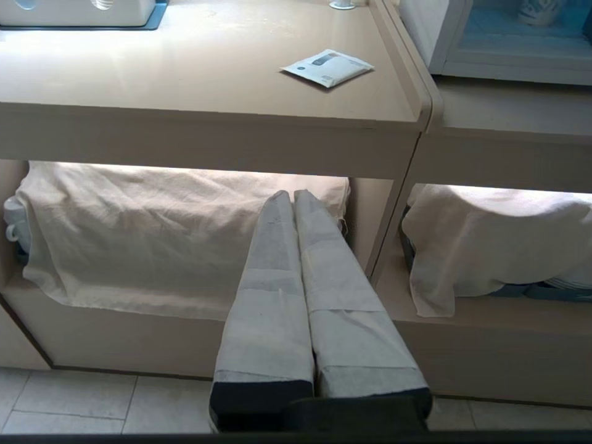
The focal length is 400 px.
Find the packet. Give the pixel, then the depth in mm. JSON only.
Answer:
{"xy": [328, 66], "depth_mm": 653}

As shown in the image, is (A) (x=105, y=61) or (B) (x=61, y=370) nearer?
(A) (x=105, y=61)

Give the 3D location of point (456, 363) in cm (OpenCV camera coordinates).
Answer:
(40.4, 36.0, 105.6)

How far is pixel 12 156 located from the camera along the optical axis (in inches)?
23.14

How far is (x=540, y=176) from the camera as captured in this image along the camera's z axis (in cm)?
62.0

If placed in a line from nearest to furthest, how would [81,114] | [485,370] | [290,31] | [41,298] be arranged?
[81,114] < [290,31] < [41,298] < [485,370]

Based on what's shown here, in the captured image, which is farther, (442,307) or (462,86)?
(442,307)

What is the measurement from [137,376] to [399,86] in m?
1.06

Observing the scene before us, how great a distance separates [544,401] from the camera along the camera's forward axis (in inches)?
47.30

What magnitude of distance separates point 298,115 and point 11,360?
3.662 feet

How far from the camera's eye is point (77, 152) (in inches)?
22.92

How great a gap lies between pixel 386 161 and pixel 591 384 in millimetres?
964

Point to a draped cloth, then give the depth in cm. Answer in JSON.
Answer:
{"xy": [140, 234], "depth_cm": 86.4}

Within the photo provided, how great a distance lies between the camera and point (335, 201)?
870mm

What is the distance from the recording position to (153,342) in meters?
1.00

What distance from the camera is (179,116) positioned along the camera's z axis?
0.54 meters

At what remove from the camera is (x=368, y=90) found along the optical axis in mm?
613

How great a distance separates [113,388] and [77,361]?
0.13 m

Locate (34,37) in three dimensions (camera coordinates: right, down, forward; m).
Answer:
(-0.480, -0.339, 0.694)
